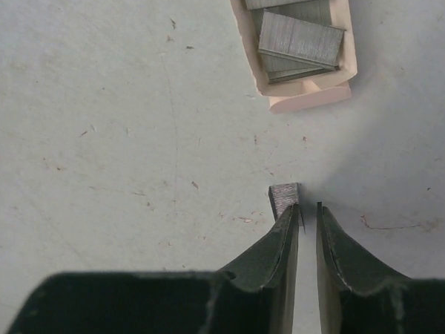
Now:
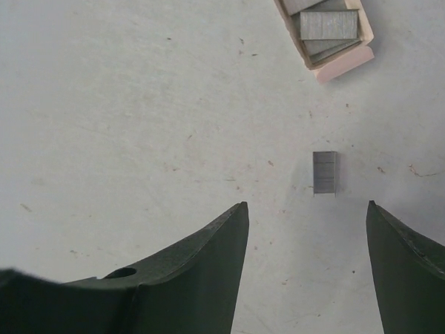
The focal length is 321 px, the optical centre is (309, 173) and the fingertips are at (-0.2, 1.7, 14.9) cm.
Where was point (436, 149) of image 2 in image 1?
[395, 204]
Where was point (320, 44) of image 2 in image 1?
[284, 60]
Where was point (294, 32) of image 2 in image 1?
[249, 36]
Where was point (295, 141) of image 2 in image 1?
[230, 166]
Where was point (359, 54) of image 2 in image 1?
[332, 93]
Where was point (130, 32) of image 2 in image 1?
out of view
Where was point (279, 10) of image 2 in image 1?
[232, 0]
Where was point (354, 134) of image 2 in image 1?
[306, 172]
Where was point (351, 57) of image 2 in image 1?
[320, 95]
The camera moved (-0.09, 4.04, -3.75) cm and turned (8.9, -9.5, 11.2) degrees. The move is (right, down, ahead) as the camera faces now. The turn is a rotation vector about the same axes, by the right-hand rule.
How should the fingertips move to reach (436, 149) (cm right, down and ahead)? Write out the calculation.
In image 1: (395, 204)
Lens distortion: small
With the camera's turn undone = (395, 204) rotated by (-8.9, 9.5, -11.2) degrees = (468, 234)
Parallax in y = 234 − 149 = 85 px
Pixels from centre = 234 − 173 = 61 px
Depth = (focal length × move down − pixels from centre × move ahead) ÷ parallax = (321 × 4.04 − 61 × (-3.75)) ÷ 85 = (1296.84 − (-228.75)) ÷ 85 = 1525.59 ÷ 85 = 17.9 cm
Right of the camera = (x − centre x) × depth ÷ focal length = (436 − 309) × 17.9 ÷ 321 = 7.1 cm
Down from the camera = (y − centre y) × depth ÷ focal length = (149 − 173) × 17.9 ÷ 321 = -1.3 cm
Offset = (right, down, depth) − fingertips = (7.1, -1.3, 17.9) − (-0.2, 1.7, 14.9) = (7.3, -3.0, 3.0) cm
Between the fingers? no
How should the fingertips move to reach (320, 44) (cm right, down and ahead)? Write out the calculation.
In image 1: (284, 60)
Lens distortion: small
With the camera's turn undone = (284, 60) rotated by (-8.9, 9.5, -11.2) degrees = (321, 115)
Parallax in y = 115 − 44 = 71 px
Pixels from centre = 115 − 173 = -58 px
Depth = (focal length × move down − pixels from centre × move ahead) ÷ parallax = (321 × 4.04 − (-58) × (-3.75)) ÷ 71 = (1296.84 − 217.5) ÷ 71 = 1079.34 ÷ 71 = 15.2 cm
Right of the camera = (x − centre x) × depth ÷ focal length = (320 − 309) × 15.2 ÷ 321 = 0.5 cm
Down from the camera = (y − centre y) × depth ÷ focal length = (44 − 173) × 15.2 ÷ 321 = -6.1 cm
Offset = (right, down, depth) − fingertips = (0.5, -6.1, 15.2) − (-0.2, 1.7, 14.9) = (0.7, -7.8, 0.3) cm
Between the fingers? no
